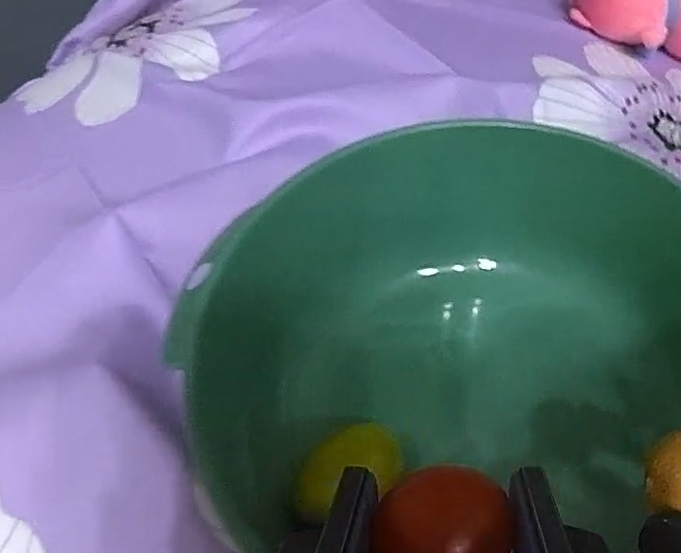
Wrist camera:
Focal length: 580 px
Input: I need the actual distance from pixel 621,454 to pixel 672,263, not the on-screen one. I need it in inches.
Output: 3.3 in
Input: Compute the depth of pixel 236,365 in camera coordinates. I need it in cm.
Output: 19.5 cm
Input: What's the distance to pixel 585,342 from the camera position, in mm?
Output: 242 mm
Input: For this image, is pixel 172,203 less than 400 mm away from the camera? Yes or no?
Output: Yes
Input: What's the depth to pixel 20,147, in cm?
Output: 37.3 cm
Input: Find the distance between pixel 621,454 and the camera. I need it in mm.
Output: 209 mm
